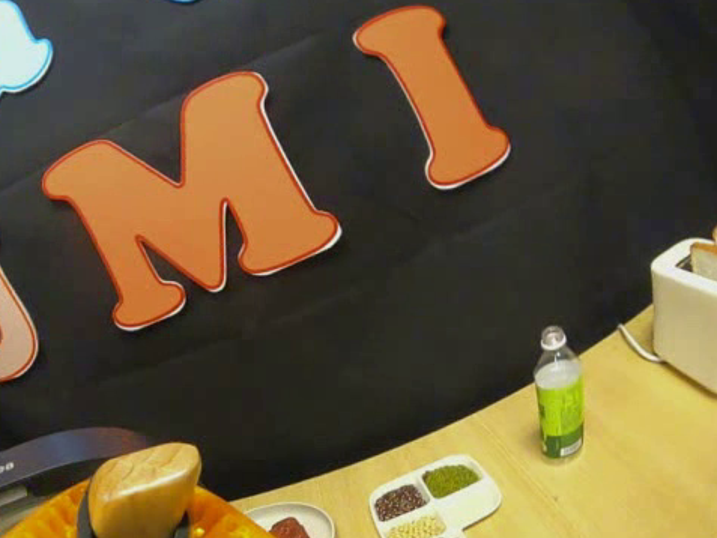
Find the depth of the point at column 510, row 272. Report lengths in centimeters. Somewhere near 79.0 centimeters.
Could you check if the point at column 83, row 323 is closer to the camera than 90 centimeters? yes
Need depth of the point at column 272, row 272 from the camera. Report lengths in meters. That's 0.699 meters.
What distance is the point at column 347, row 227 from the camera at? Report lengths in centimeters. I'd say 71.3 centimeters.
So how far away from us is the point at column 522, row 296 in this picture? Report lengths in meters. About 0.804 meters.
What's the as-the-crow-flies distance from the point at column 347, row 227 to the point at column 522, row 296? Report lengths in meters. About 0.343 meters.
